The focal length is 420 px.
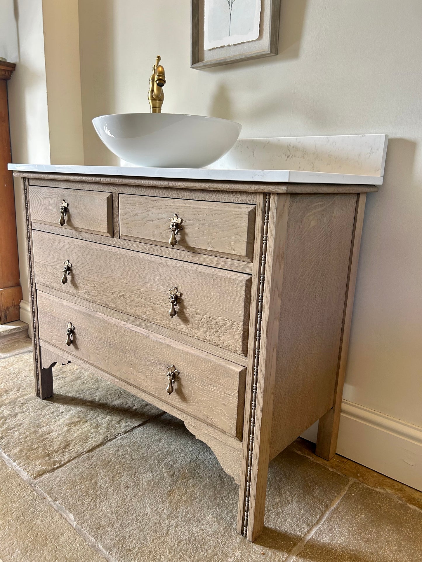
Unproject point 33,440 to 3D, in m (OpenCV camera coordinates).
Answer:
(-0.56, 0.50, 1.32)

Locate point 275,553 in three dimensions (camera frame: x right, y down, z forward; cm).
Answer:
(15, 62, 96)

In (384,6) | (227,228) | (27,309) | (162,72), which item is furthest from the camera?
(27,309)

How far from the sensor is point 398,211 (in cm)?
112

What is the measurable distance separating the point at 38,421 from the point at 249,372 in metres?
0.88

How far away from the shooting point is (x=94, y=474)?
1.17 metres

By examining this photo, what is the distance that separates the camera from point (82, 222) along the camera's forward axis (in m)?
1.22

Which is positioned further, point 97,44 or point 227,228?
point 97,44

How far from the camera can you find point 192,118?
40.5 inches

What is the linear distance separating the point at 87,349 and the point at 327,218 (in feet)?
2.73

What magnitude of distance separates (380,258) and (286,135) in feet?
1.54

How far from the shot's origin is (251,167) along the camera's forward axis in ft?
4.51

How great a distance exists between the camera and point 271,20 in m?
1.22

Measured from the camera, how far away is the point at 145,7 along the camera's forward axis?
1.59 metres

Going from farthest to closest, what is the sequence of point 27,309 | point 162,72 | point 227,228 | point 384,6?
1. point 27,309
2. point 162,72
3. point 384,6
4. point 227,228

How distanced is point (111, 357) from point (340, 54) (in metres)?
1.07

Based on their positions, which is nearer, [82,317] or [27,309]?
[82,317]

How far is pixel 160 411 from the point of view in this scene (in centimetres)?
149

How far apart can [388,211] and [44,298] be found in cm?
112

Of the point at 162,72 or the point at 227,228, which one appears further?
the point at 162,72

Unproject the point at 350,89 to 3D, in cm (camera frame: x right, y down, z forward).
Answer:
(38, -52, 114)

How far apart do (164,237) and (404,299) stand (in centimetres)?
67

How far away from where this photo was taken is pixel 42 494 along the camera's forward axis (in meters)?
1.10
